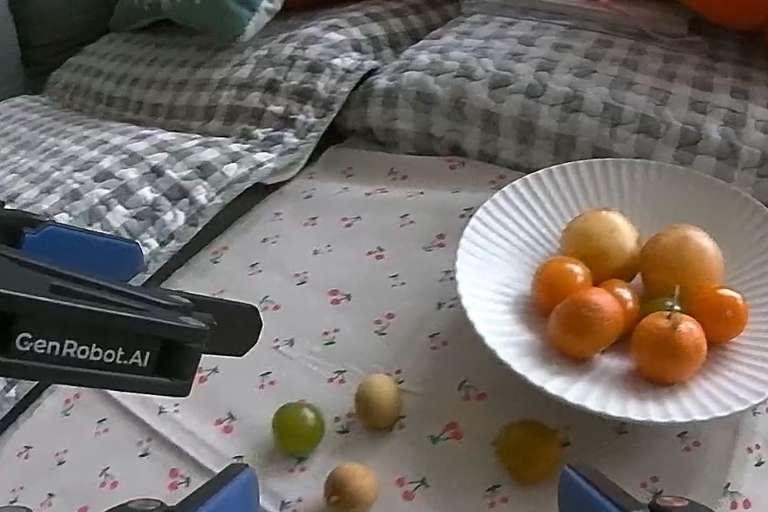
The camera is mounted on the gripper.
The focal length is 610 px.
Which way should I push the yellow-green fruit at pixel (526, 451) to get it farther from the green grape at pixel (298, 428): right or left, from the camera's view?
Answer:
Right
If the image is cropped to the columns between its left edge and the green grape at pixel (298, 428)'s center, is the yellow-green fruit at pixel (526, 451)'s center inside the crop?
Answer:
No
